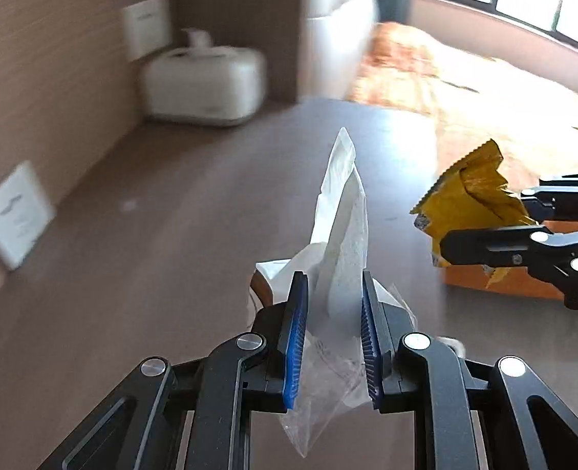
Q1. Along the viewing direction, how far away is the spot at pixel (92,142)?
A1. 35.2 centimetres

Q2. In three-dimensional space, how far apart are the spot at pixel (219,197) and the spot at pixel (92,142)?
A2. 21.1 centimetres

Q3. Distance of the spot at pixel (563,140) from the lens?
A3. 96.7 centimetres

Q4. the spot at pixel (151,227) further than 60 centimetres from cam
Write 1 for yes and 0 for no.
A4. 0

